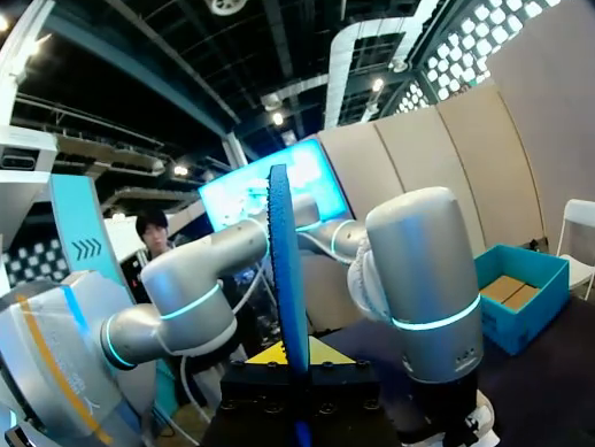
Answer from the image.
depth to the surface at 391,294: 0.20 m
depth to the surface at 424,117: 2.13 m
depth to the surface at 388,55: 4.47 m
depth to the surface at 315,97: 5.52 m
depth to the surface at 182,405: 1.83 m
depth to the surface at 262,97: 4.82 m
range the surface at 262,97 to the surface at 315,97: 1.45 m
